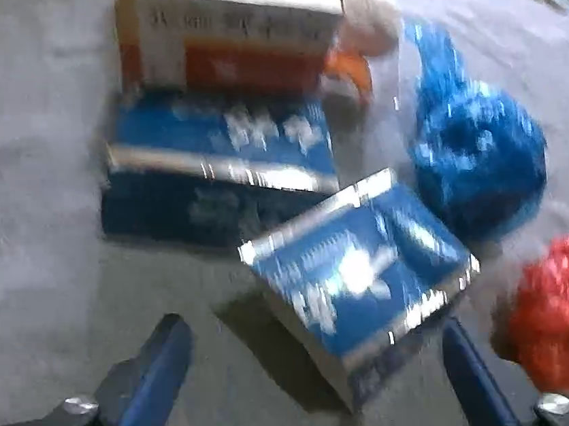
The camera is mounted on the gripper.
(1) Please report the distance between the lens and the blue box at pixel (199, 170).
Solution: 148 mm
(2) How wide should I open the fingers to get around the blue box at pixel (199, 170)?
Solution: 61 mm
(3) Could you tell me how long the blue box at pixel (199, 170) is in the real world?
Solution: 88 mm
